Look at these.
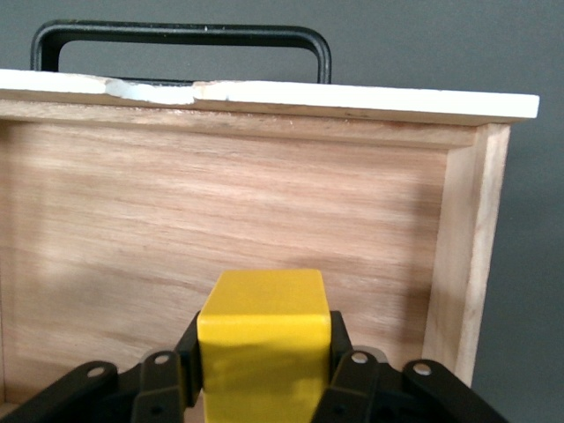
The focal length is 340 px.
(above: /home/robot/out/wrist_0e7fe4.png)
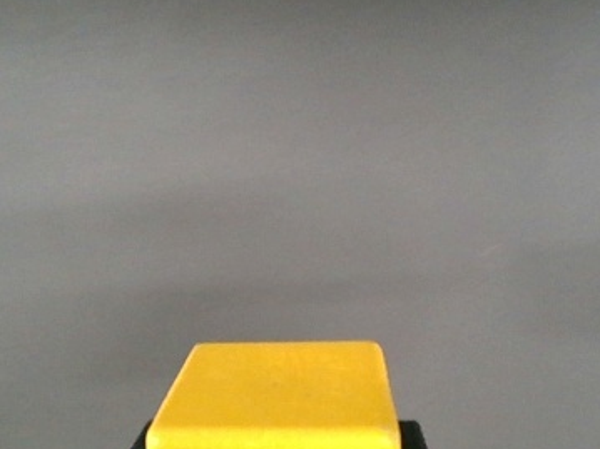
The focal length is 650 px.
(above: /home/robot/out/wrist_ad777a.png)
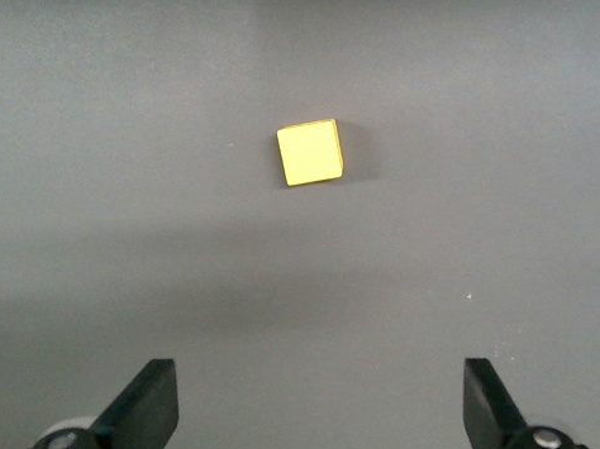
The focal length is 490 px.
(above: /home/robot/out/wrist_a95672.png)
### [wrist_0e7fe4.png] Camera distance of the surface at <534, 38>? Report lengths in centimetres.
27.0 centimetres.

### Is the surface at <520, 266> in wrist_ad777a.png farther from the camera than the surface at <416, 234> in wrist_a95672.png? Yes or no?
No.

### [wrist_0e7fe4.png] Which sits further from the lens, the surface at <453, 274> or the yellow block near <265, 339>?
The surface at <453, 274>.

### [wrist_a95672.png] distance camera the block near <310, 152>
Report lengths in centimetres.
42.9 centimetres.

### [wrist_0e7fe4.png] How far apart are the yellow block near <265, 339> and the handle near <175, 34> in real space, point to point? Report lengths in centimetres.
16.1 centimetres.

